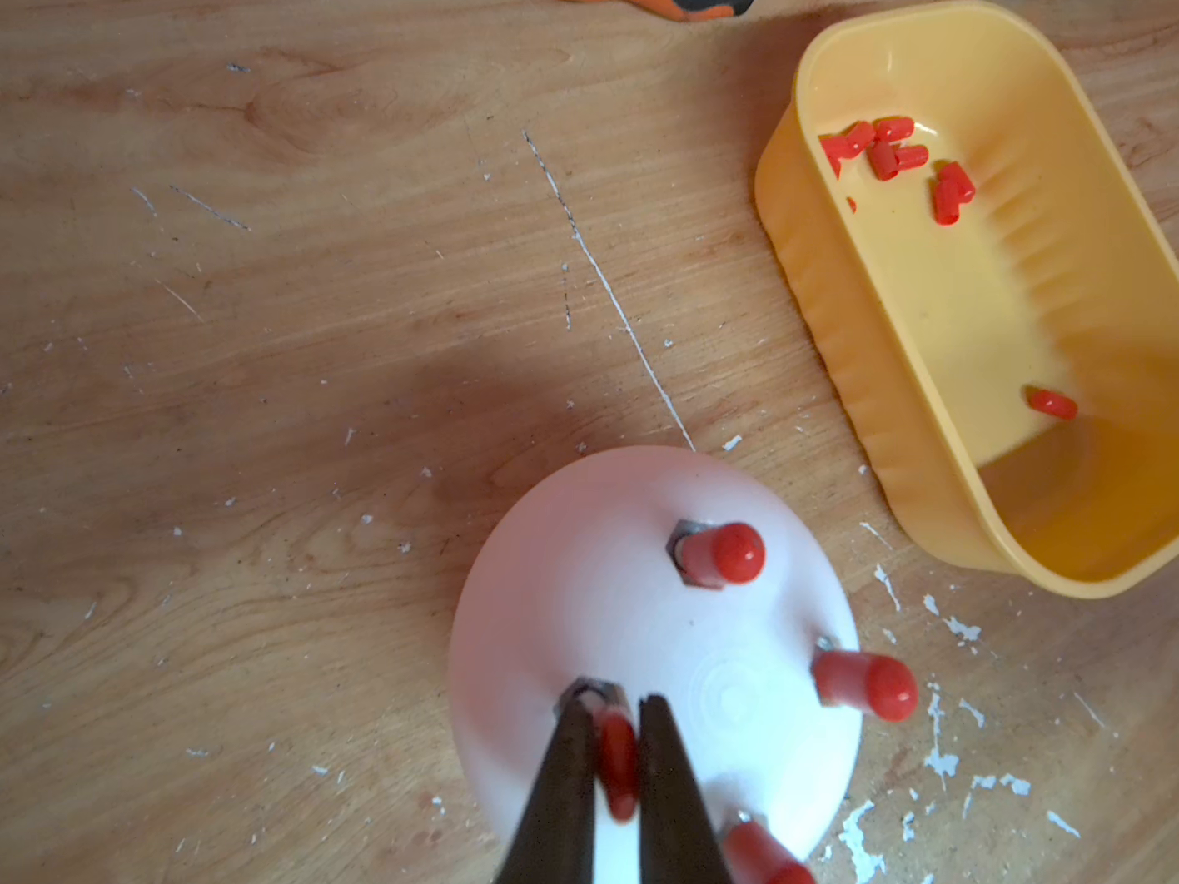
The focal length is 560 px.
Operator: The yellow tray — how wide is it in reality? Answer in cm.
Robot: 16.9 centimetres.
